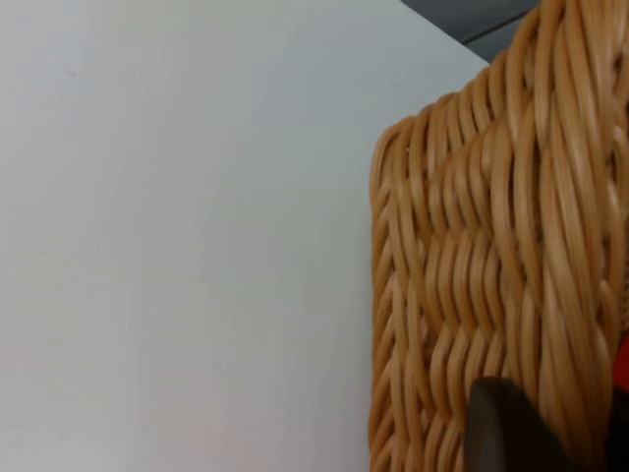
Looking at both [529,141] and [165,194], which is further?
[165,194]

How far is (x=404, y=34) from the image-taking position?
0.273 m

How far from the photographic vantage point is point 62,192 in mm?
176

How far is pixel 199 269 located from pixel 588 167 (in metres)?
0.132

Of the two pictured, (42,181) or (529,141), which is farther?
(42,181)

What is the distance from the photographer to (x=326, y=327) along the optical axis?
0.223 meters

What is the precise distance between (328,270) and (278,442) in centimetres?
6.4

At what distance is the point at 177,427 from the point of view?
7.25 inches

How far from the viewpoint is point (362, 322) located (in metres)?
0.233

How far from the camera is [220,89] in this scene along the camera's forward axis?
0.212 m

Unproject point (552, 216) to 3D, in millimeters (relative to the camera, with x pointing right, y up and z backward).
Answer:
(37, 5, -96)

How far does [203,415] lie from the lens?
0.622ft

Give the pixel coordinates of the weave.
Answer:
(472, 256)

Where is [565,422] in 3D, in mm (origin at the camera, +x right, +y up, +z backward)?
(38, -27, -93)

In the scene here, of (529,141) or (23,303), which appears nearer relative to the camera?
(529,141)

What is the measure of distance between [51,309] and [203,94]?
87mm

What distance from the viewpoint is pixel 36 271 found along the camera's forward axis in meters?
0.168
